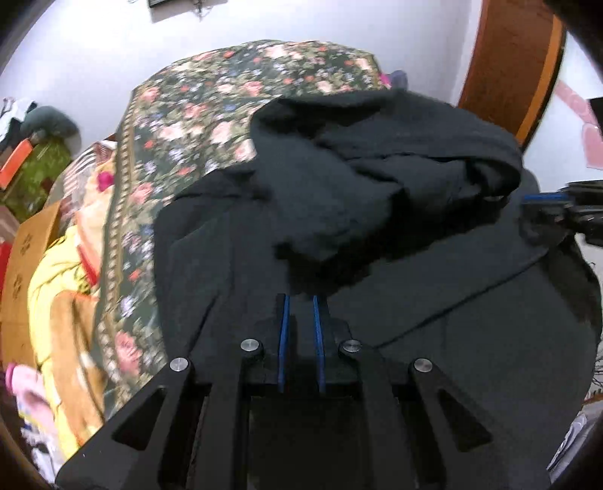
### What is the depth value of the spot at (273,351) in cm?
7.5

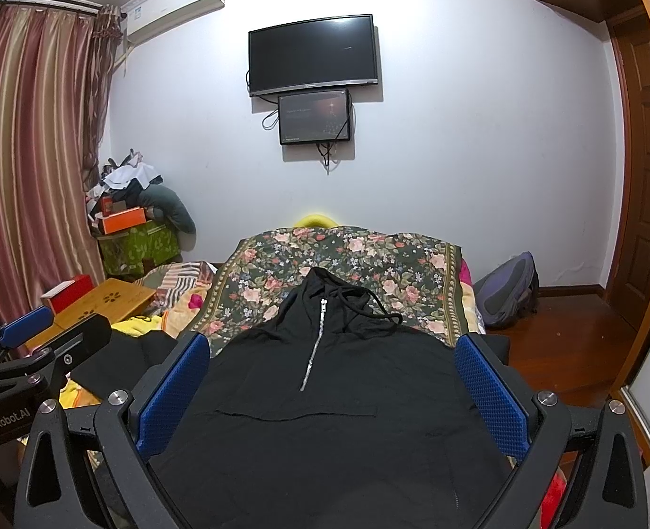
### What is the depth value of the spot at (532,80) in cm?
109.4

